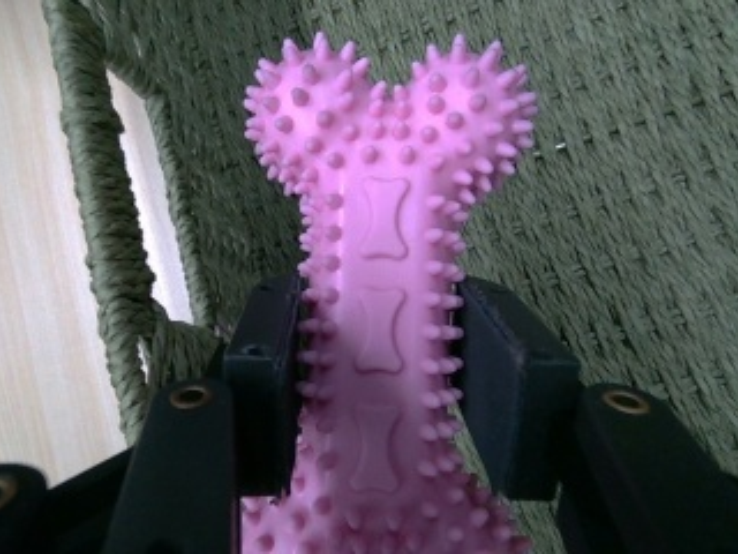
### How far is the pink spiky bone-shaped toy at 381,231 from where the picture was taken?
Around 0.078 metres.

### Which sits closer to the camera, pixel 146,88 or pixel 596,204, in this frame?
Looks like pixel 146,88.

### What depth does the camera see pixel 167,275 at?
Looks like 0.234 metres.

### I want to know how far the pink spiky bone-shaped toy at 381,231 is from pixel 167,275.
Straight line: 0.185 metres.

